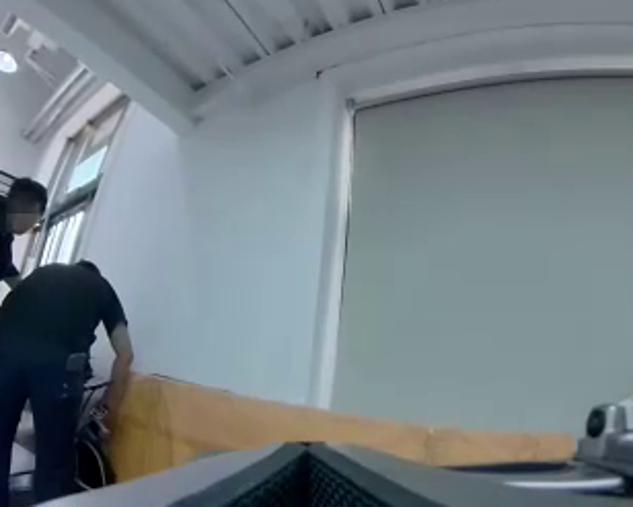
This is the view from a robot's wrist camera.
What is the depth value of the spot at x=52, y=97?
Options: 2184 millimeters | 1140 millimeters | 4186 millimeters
4186 millimeters
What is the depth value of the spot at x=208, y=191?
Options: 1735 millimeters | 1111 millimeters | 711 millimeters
1735 millimeters
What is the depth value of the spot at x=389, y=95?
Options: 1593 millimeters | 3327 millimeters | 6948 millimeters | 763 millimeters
1593 millimeters
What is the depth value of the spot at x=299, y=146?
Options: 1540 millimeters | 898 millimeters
1540 millimeters
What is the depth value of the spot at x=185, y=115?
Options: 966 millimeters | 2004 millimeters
2004 millimeters
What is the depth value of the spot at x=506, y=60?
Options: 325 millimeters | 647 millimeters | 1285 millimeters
1285 millimeters
